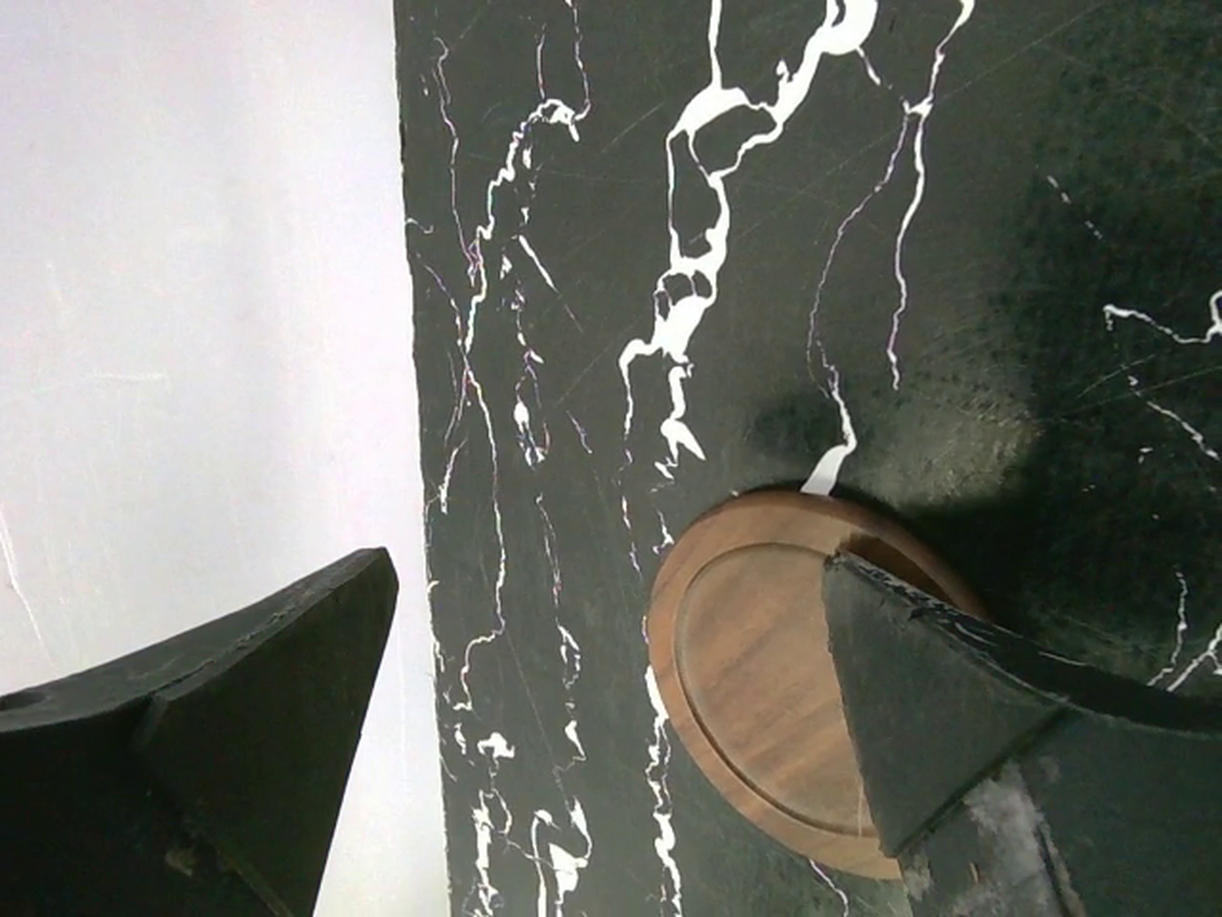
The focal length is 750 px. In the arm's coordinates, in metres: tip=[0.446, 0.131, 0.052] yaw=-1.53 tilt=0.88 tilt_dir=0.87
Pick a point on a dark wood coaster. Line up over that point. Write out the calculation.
Dark wood coaster: at (745, 673)
Going straight down, the gripper lands at: (698, 517)
Gap right in the image ≈ 0.015 m
Gap up in the image ≈ -0.036 m
Image right, in the arm's axes = (cos(yaw), sin(yaw)) = (cos(-1.53), sin(-1.53)) = (0.041, -0.999)
Image up, in the arm's axes = (-sin(yaw), cos(yaw)) = (0.999, 0.041)
Move = gap right · image right + gap up · image up = 0.015 · (0.041, -0.999) + (-0.036) · (0.999, 0.041) = (-0.035, -0.016) m
Target = tip + move = (0.446, 0.131) + (-0.035, -0.016) = (0.411, 0.115) m
Length of the move = √((-0.035)² + (-0.016)²) = 0.038 m
Lined up before the move (within 0.02 m)? 0.038 ≥ 0.02, so no
